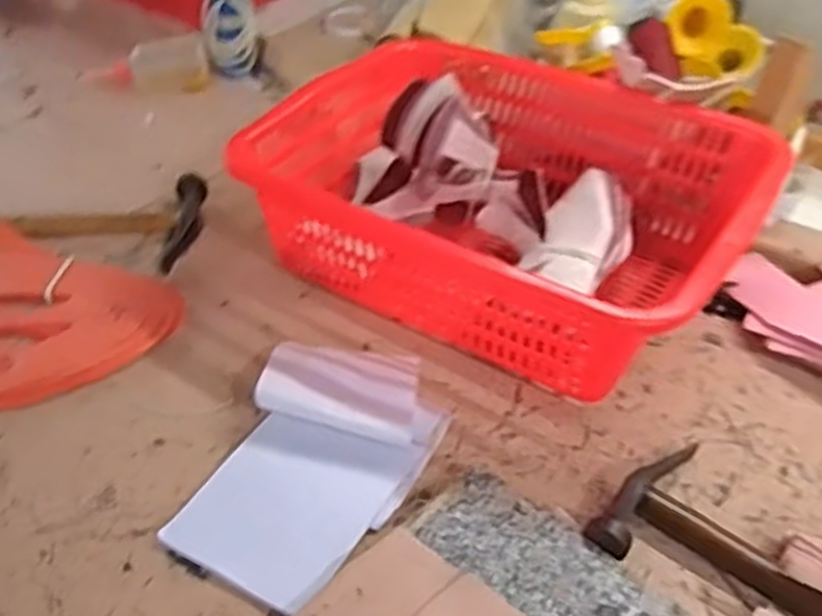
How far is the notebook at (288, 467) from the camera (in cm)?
64.6
